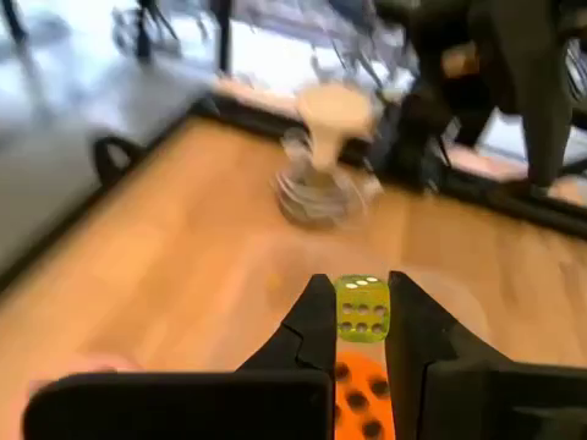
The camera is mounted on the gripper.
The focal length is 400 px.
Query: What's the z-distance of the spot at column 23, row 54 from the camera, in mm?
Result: 2621
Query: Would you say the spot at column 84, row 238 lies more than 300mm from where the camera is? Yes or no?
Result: Yes
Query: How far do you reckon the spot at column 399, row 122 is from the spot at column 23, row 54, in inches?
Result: 115.0
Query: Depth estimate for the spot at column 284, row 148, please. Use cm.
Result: 67.0
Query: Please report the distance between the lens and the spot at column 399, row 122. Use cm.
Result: 62.1
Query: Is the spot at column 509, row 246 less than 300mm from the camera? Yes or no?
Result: No
